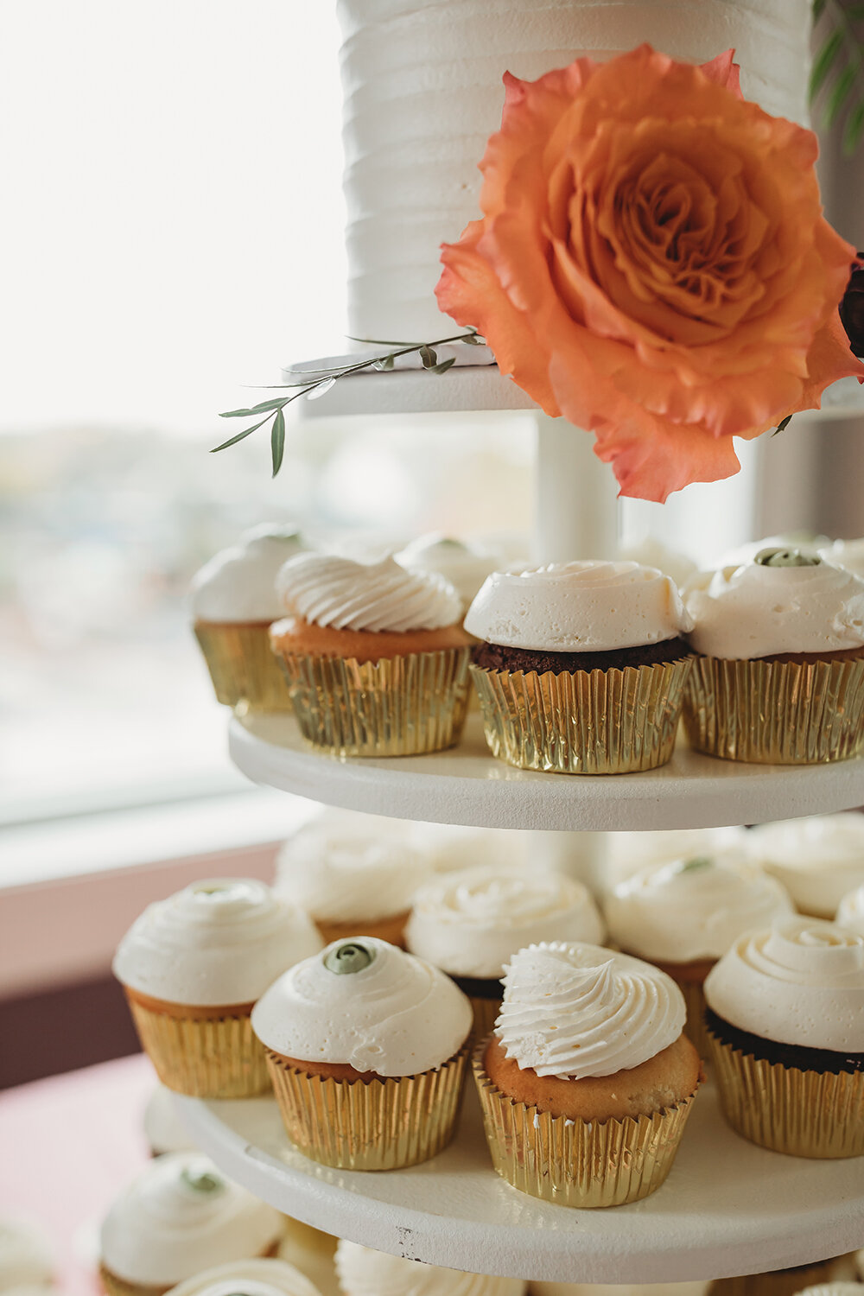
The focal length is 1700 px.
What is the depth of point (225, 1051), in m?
0.614
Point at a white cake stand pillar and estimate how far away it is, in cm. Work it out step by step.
Pixel: (573, 495)
Edge pixels: (561, 419), (581, 557)
Span in pixels = √((581 - 561)² + (557 - 419)²) = 139 px
True span ≈ 5.1 cm
Depth = focal length × true span / span in pixels = 1700 × 5.1 / 139 = 62.4 cm
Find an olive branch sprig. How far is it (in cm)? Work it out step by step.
Pixel: (329, 380)
Edge pixels: (210, 453), (472, 328)
Span in pixels = √((472 - 210)² + (453 - 328)²) = 290 px
True span ≈ 8.8 cm
Depth = focal length × true span / span in pixels = 1700 × 8.8 / 290 = 51.6 cm
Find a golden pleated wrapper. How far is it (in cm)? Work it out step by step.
Pixel: (576, 1150)
Edge pixels: (486, 1132), (670, 1165)
Span in pixels = √((670 - 486)² + (1165 - 1132)²) = 187 px
True span ≈ 5.9 cm
Depth = focal length × true span / span in pixels = 1700 × 5.9 / 187 = 53.6 cm
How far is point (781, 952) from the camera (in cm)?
57.6
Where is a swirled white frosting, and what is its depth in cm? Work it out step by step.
Pixel: (576, 608)
Edge pixels: (467, 611), (680, 606)
Span in pixels = √((680 - 467)² + (611 - 606)²) = 213 px
True span ≈ 6.8 cm
Depth = focal length × true span / span in pixels = 1700 × 6.8 / 213 = 54.3 cm
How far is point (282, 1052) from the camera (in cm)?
56.6
